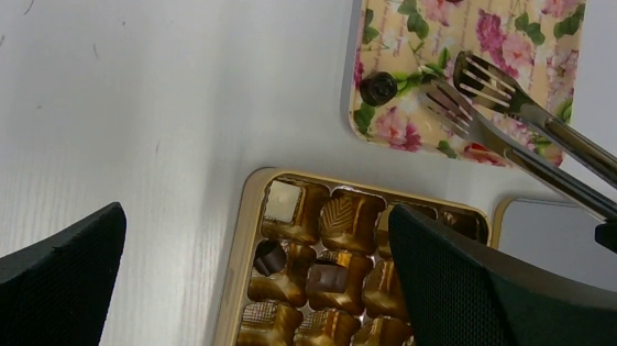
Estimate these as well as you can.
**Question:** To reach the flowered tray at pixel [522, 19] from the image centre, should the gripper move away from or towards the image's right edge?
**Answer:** Towards.

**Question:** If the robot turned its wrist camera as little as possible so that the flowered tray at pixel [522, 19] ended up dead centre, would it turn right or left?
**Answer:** Right.

